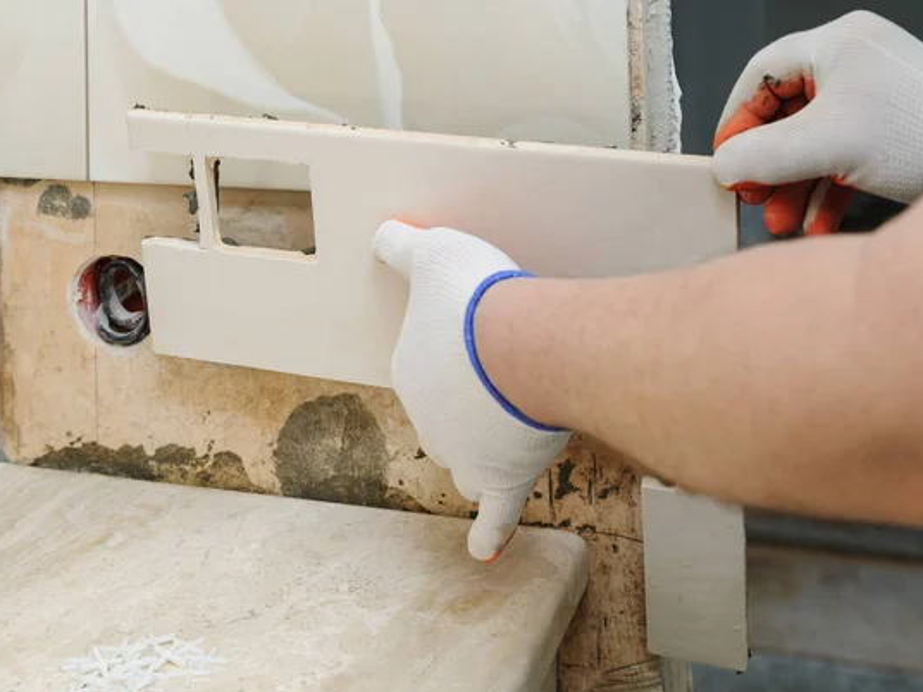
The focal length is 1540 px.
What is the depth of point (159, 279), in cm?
99.9
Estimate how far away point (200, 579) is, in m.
0.934
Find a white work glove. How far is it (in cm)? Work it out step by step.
Position in the image: (460, 377)
Edge pixels: (419, 229), (501, 549)
Size in the image = √((501 − 419)² + (549 − 229)²) = 330 px
Physical size ≈ 18.5 cm
Distance = focal length × physical size ÷ size in the image = 1540 × 18.5 ÷ 330 = 86.3 cm
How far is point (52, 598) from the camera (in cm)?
91.3
